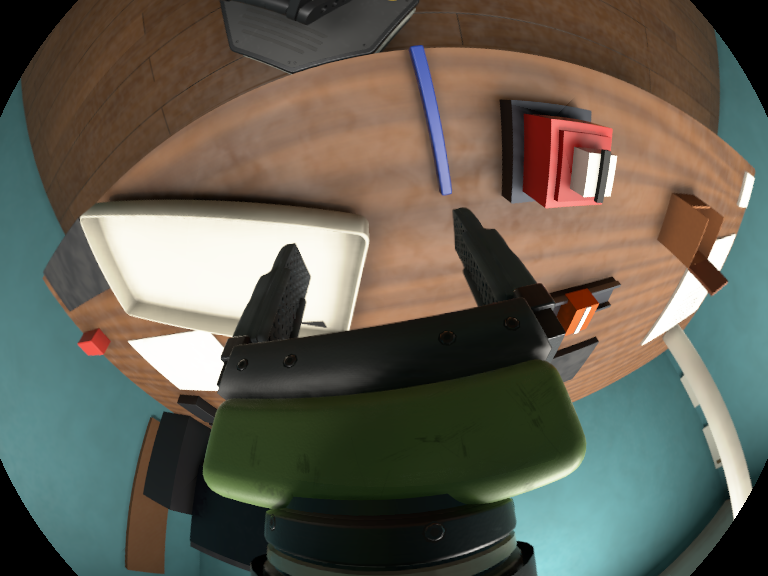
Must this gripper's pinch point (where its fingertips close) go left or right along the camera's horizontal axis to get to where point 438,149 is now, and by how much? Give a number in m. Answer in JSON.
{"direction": "right", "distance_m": 0.051}

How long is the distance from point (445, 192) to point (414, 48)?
0.134m

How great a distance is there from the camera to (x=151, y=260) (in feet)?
0.743

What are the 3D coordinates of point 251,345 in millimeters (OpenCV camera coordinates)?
(-43, 19, 73)

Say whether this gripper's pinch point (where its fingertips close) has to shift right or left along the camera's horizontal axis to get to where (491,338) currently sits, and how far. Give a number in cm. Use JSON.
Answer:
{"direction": "right", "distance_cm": 3.1}

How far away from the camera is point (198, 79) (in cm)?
53.8

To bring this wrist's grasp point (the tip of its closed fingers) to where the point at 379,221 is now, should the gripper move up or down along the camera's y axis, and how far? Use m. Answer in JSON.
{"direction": "up", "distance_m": 0.040}

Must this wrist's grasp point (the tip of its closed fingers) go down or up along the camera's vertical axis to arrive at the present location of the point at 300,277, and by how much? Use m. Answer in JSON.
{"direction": "down", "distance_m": 0.020}

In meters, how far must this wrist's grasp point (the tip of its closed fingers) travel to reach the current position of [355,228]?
0.059

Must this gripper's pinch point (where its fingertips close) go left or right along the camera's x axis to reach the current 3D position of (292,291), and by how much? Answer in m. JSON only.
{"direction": "left", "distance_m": 0.045}

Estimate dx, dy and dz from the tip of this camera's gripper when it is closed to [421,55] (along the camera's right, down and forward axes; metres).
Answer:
(0.034, -0.155, -0.014)

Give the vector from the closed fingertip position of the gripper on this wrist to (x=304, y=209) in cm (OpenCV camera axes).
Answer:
(-6.5, -4.2, 5.7)

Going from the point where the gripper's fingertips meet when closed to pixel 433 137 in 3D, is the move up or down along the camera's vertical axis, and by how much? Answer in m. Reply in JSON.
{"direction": "up", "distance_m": 0.100}

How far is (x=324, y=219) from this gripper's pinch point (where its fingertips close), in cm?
7.5

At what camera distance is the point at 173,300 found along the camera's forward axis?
10.97 inches

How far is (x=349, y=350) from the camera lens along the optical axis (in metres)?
0.065

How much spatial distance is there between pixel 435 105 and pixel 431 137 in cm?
2.9

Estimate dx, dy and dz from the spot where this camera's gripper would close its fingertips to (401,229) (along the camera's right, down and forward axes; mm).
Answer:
(23, -33, 103)

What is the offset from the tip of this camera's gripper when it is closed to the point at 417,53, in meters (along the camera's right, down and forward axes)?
(0.031, -0.156, -0.015)
